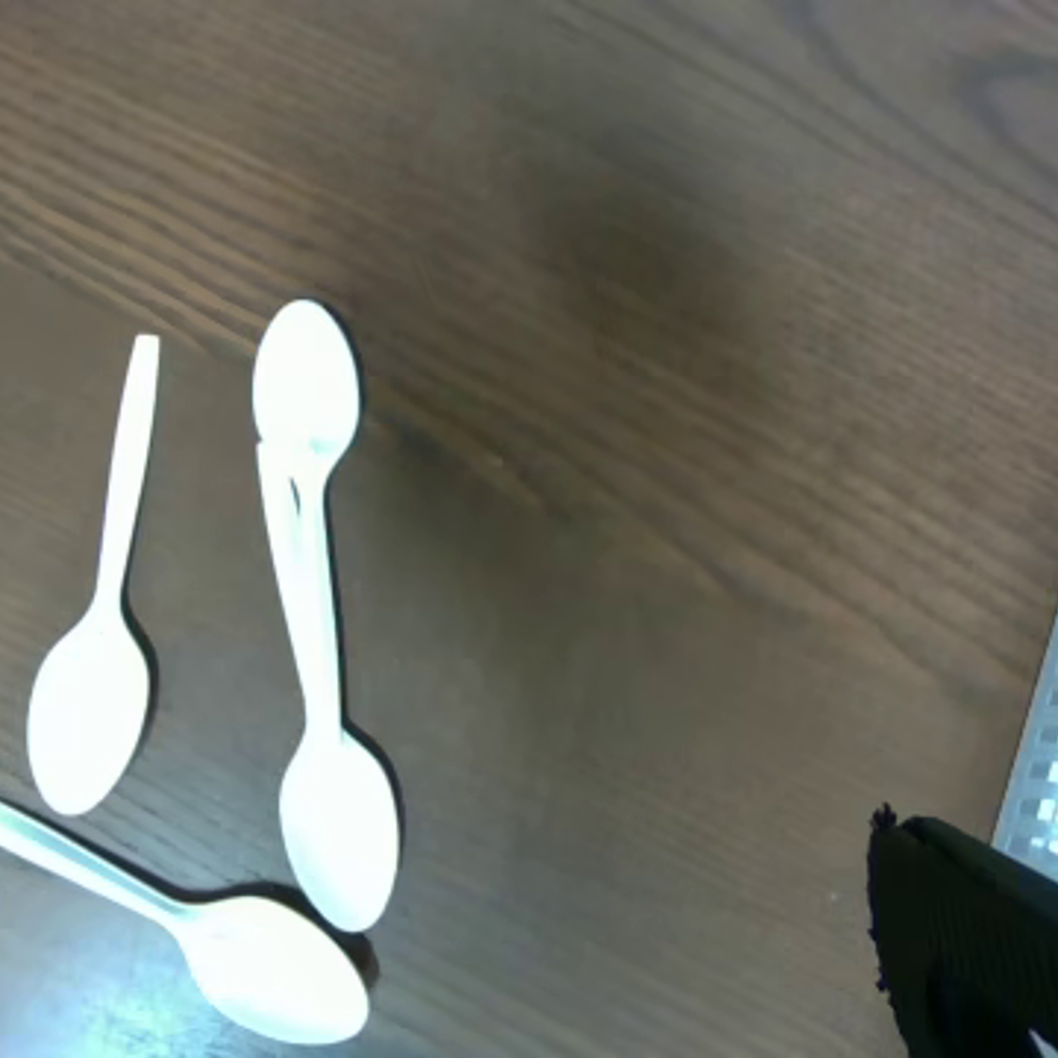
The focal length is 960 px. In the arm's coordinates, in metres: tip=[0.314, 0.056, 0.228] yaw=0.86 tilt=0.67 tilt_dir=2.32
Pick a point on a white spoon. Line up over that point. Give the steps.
White spoon: pixel (339, 821)
Where the gripper would land: (348, 773)
Error right in the picture ≈ -0.003 m
Error up in the picture ≈ -0.015 m
Picture right, in the arm's axes = (cos(yaw), sin(yaw)) = (cos(0.86), sin(0.86)) = (0.652, 0.758)
Picture up, in the arm's axes = (-sin(yaw), cos(yaw)) = (-0.758, 0.652)
Move = error right × picture right + error up × picture up = -0.003 × (0.652, 0.758) + (-0.015) × (-0.758, 0.652) = (0.009, -0.012) m
Goal = tip + move = (0.314, 0.056) + (0.009, -0.012) = (0.323, 0.044) m
Distance to move = √(0.009² + (-0.012)²) = 0.015 m
Lined up before moving (within 0.02 m)? 0.015 < 0.02, so yes
